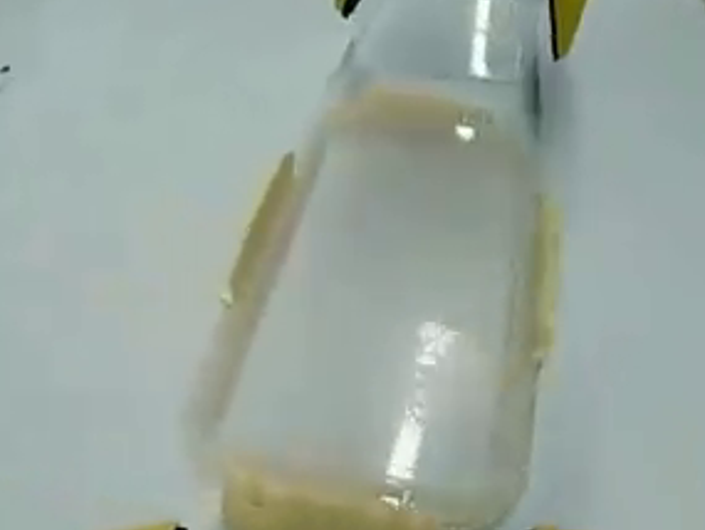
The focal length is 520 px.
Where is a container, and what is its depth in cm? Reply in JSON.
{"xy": [362, 409], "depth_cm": 16.9}
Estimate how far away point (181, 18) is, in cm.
34.2
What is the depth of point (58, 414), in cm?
17.2
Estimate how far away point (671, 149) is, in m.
0.235
